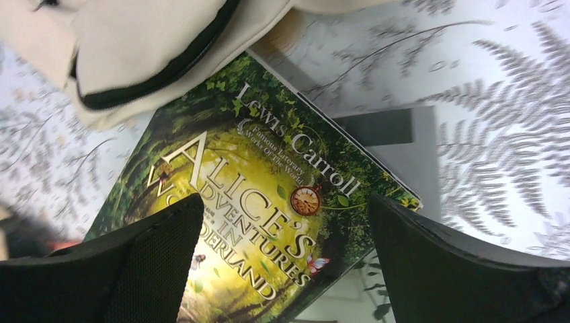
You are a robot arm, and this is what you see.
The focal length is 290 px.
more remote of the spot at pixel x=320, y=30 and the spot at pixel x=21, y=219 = The spot at pixel x=21, y=219
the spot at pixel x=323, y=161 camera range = 16.0 centimeters
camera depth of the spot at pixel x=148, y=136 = 19.2 centimeters
